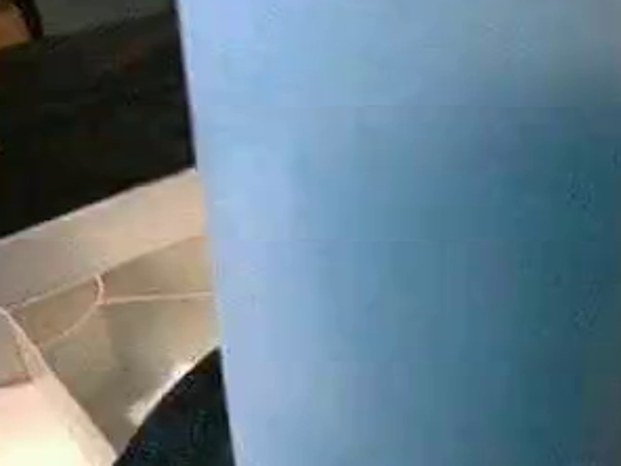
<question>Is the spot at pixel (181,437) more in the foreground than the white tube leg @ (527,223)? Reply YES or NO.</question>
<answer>NO.</answer>
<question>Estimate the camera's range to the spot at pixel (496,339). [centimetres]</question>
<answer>About 5.0 centimetres.</answer>
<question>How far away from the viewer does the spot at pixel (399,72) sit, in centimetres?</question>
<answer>About 4.6 centimetres.</answer>
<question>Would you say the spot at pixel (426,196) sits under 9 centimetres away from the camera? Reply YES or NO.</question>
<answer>YES.</answer>
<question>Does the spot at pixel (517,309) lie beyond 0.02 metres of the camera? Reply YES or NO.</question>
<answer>YES.</answer>
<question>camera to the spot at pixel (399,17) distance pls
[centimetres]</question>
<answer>About 4.5 centimetres.</answer>
